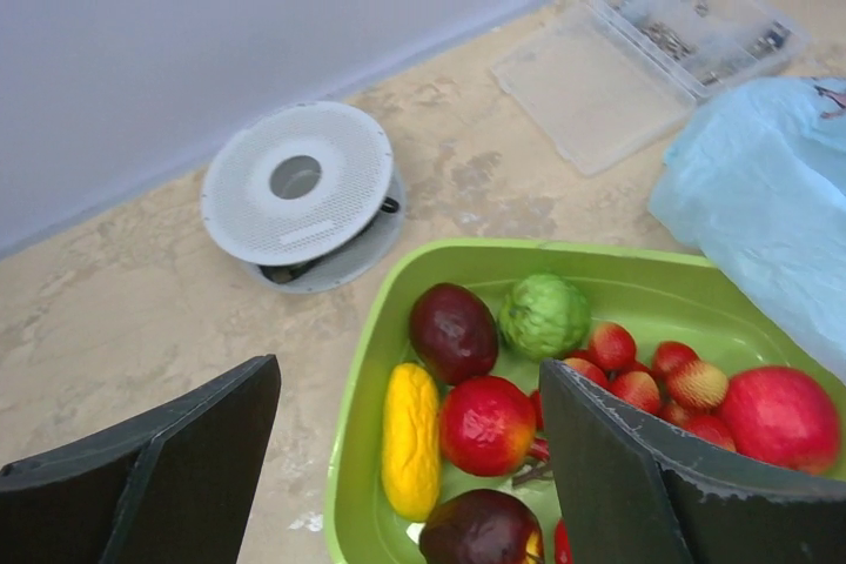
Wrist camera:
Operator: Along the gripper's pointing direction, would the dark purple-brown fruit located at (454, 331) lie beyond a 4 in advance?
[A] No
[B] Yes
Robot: [B] Yes
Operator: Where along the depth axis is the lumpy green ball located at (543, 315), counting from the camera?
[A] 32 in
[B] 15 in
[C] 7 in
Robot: [B] 15 in
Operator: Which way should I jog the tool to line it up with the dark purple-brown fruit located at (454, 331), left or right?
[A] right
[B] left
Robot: [A] right
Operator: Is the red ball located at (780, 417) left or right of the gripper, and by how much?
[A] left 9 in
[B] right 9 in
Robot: [B] right 9 in
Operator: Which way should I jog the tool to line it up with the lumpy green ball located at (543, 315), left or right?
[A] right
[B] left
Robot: [A] right
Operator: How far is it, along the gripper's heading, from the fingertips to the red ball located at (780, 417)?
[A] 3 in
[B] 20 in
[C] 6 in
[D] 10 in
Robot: [A] 3 in
